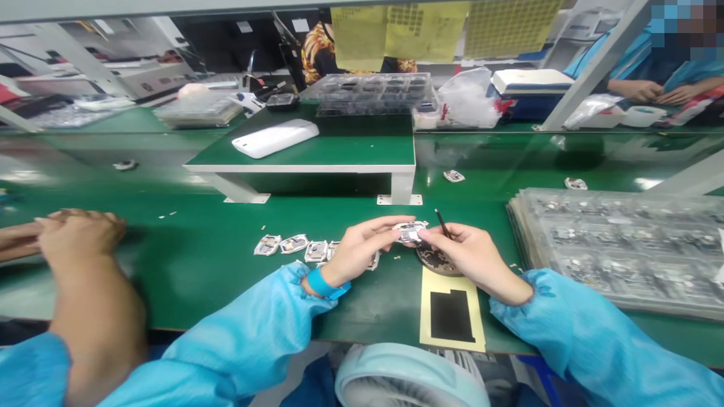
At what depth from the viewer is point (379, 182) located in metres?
0.48

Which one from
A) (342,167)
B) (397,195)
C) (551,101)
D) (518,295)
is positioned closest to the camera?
(518,295)

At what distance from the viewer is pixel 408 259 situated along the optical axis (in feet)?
1.13

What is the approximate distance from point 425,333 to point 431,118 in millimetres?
756

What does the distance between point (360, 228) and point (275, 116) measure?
0.50 meters

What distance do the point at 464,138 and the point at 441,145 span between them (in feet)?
0.27

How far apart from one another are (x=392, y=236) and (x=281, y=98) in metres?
0.60

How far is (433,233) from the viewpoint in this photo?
0.26 metres

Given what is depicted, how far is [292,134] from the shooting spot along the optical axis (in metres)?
0.39

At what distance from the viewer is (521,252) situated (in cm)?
31.3

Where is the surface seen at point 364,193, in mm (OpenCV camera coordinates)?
(8, -32, 509)

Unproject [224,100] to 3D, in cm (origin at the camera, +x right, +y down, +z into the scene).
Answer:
(-53.5, -54.0, 87.8)

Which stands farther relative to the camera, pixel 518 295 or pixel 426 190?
pixel 426 190

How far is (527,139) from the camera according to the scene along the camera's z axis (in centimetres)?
66.3

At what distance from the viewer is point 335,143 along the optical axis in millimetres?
397

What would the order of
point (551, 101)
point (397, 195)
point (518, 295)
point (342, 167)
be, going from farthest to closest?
1. point (551, 101)
2. point (397, 195)
3. point (342, 167)
4. point (518, 295)

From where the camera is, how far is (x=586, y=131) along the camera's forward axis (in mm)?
610

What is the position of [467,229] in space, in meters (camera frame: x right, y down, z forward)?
(0.146, 0.049, 0.264)

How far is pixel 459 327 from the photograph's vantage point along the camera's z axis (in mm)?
256

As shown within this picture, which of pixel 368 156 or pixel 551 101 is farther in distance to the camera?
pixel 551 101

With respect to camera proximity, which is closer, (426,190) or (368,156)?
(368,156)

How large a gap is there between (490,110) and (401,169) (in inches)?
21.75

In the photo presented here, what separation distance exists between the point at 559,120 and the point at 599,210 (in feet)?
1.68
